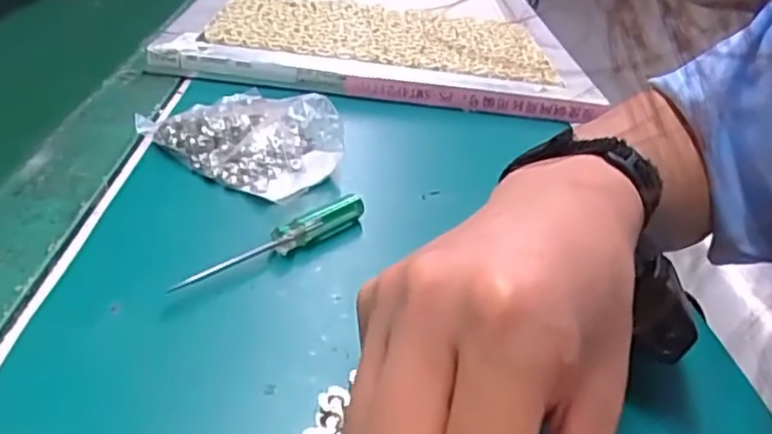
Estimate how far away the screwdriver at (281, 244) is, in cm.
33.8
